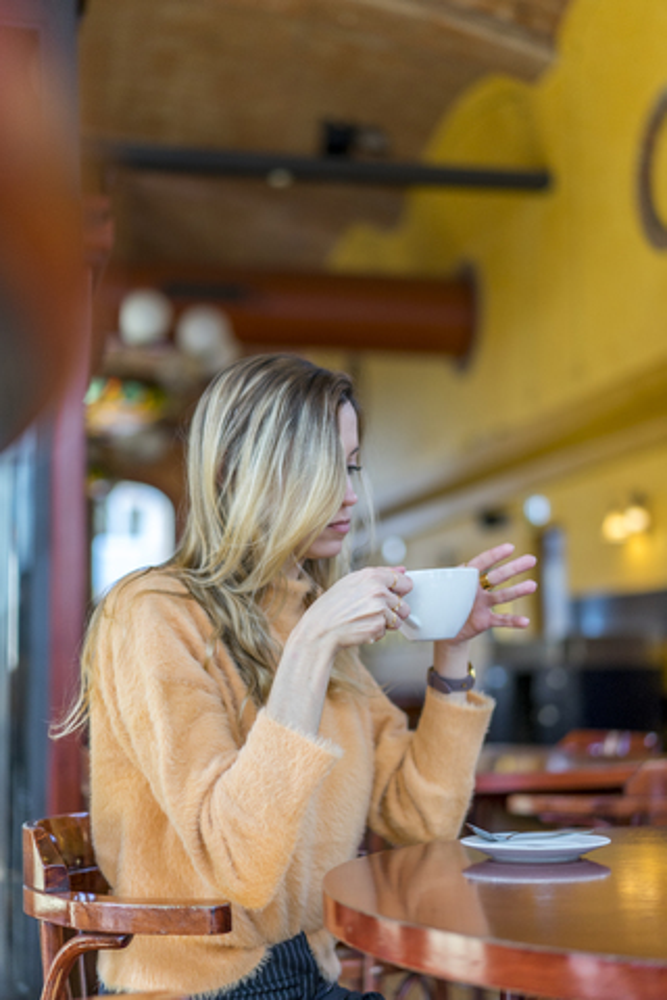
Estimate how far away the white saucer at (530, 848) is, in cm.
120.8
